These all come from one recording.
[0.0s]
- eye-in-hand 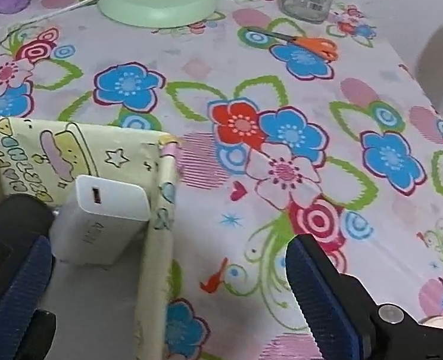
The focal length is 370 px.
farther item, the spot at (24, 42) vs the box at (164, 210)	The spot at (24, 42).
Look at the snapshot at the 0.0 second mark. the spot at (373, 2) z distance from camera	643 millimetres.
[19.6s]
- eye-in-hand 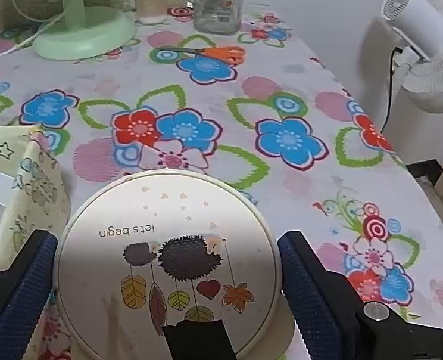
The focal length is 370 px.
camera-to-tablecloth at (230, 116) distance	417 millimetres.
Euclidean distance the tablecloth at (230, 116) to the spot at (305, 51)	220 millimetres.
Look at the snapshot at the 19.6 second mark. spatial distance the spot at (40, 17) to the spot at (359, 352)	716 millimetres.
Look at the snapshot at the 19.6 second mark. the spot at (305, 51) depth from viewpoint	546 millimetres.
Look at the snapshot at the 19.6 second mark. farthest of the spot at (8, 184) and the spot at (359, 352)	The spot at (8, 184).
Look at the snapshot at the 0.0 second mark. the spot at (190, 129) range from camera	341 millimetres.
